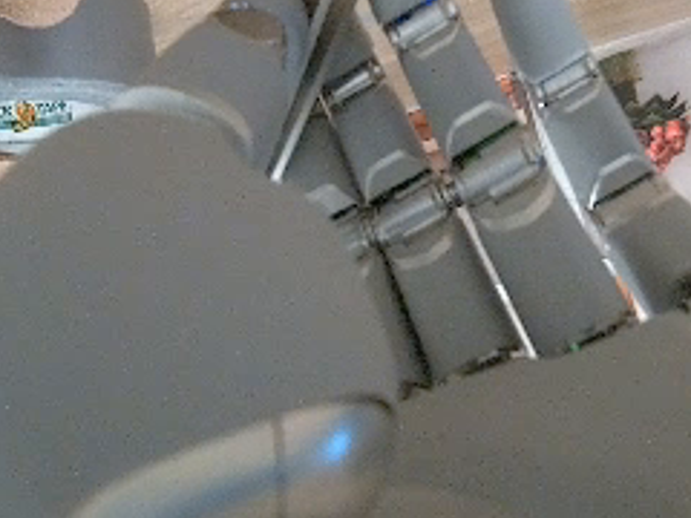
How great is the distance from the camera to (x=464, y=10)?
0.431 m

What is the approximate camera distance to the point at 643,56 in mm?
575

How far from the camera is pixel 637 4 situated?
19.06 inches

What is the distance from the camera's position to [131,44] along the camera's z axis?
0.320m

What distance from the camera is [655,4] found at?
1.615 ft

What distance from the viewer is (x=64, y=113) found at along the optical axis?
0.374 m

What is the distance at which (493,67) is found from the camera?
1.927 ft

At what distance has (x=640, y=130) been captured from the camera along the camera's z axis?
0.582m
